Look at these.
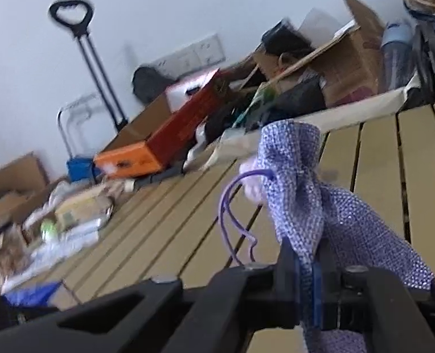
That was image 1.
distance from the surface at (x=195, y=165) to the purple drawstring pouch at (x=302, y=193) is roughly 717 millimetres
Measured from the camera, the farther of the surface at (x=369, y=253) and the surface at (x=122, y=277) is the surface at (x=122, y=277).
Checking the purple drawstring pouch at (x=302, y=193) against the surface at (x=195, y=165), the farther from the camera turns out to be the surface at (x=195, y=165).
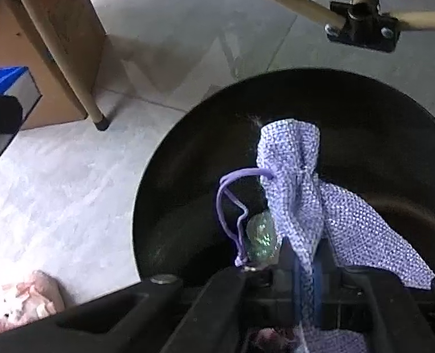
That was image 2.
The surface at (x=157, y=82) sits 707 millimetres from the camera.
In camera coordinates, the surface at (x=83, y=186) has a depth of 638 millimetres.
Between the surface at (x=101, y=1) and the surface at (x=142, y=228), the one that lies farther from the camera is the surface at (x=101, y=1).
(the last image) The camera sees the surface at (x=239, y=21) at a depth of 738 millimetres.
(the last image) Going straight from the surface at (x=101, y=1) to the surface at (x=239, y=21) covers 360 millimetres.
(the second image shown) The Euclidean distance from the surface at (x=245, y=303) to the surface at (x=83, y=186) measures 586 millimetres.
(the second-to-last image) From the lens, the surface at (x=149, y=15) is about 1331 millimetres away.
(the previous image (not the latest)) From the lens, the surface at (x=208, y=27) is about 1276 millimetres away.
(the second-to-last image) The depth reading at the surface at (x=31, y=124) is 1696 millimetres.
